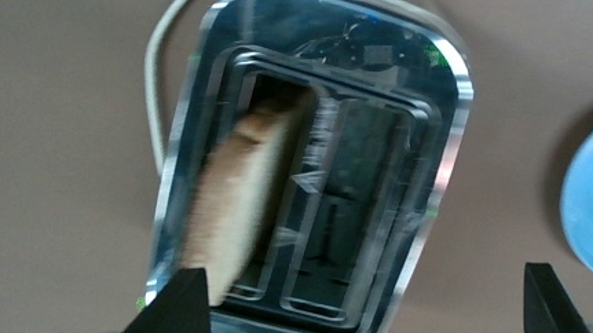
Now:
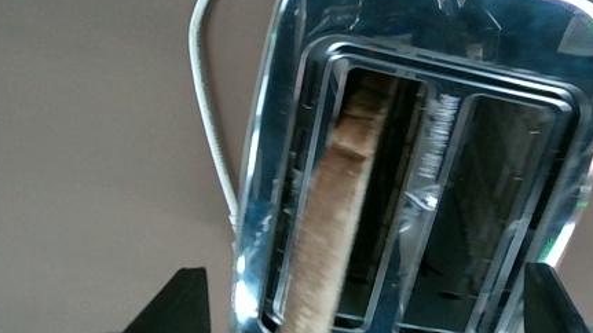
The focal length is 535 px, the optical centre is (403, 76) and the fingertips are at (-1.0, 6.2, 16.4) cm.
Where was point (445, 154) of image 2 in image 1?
[326, 146]
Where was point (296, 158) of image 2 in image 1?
[208, 143]
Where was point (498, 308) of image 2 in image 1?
[370, 288]
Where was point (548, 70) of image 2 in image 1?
[407, 85]
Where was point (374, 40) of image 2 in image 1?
[276, 52]
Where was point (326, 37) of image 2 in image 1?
[238, 47]
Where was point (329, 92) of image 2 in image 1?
[239, 91]
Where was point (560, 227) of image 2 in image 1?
[418, 216]
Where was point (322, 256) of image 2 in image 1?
[215, 211]
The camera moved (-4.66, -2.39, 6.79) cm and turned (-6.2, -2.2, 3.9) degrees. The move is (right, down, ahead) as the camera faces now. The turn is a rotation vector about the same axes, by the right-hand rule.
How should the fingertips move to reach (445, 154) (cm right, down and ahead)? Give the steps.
In image 1: (326, 146)
Lens distortion: small
Corrected for the turn = (326, 146) rotated by (6.2, 2.2, -3.9) degrees = (350, 92)
Parallax in x = 350 − 445 = -95 px
Pixels from centre = 350 − 403 = -53 px
Depth = (focal length × move right − pixels from centre × move ahead) ÷ parallax = (535 × (-4.66) − (-53) × 6.79) ÷ (-95) = (-2493.1 − (-359.87)) ÷ (-95) = -2133.23 ÷ (-95) = 22.5 cm
Right of the camera = (x − centre x) × depth ÷ focal length = (445 − 403) × 22.5 ÷ 535 = 1.8 cm
Down from the camera = (y − centre y) × depth ÷ focal length = (154 − 76) × 22.5 ÷ 535 = 3.3 cm
From the fingertips = (right, down, depth) − fingertips = (1.8, 3.3, 22.5) − (-1.0, 6.2, 16.4) = (2.8, -2.9, 6.1) cm
Is that point where the fingertips would close? no
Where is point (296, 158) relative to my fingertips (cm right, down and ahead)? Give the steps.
In image 1: (208, 143)
Lens distortion: small
Corrected for the turn = (208, 143) rotated by (6.2, 2.2, -3.9) degrees = (235, 96)
Parallax in y = 96 − 158 = -62 px
Pixels from centre = 96 − 76 = 20 px
Depth = (focal length × move down − pixels from centre × move ahead) ÷ parallax = (535 × (-2.39) − 20 × 6.79) ÷ (-62) = (-1278.65 − 135.8) ÷ (-62) = -1414.45 ÷ (-62) = 22.8 cm
Right of the camera = (x − centre x) × depth ÷ focal length = (296 − 403) × 22.8 ÷ 535 = -4.6 cm
Down from the camera = (y − centre y) × depth ÷ focal length = (158 − 76) × 22.8 ÷ 535 = 3.5 cm
From the fingertips = (right, down, depth) − fingertips = (-4.6, 3.5, 22.8) − (-1.0, 6.2, 16.4) = (-3.6, -2.7, 6.4) cm
Is that point where the fingertips would close? no
